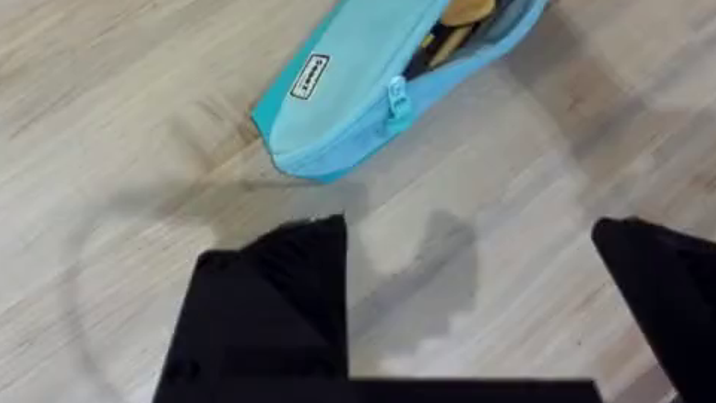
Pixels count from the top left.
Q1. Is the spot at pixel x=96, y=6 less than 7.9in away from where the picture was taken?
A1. No

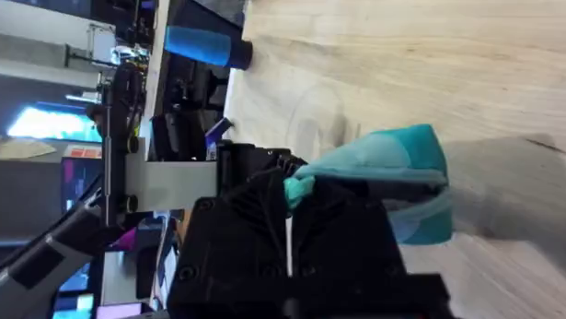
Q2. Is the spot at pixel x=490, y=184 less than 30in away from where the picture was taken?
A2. Yes

